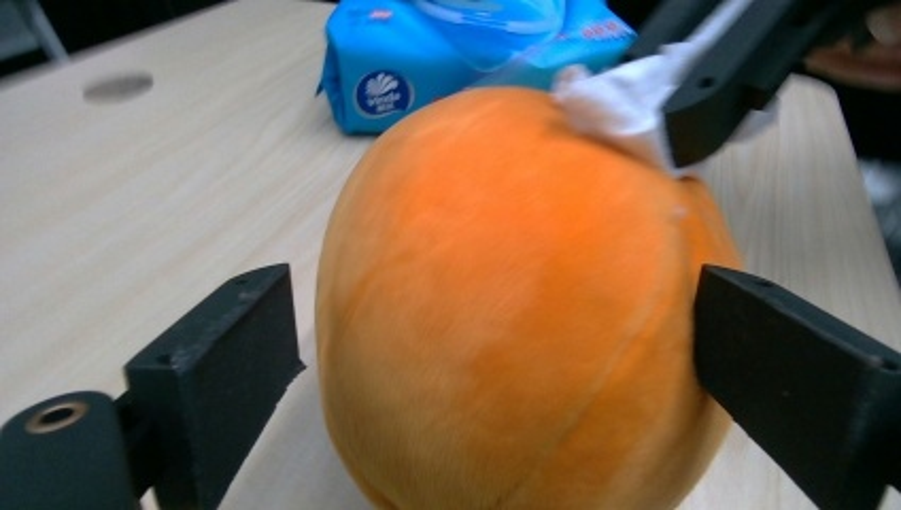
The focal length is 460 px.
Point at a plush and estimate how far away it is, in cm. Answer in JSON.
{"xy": [517, 249], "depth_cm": 9.1}
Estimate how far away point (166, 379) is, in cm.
6.0
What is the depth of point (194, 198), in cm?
25.9
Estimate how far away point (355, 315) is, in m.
0.083
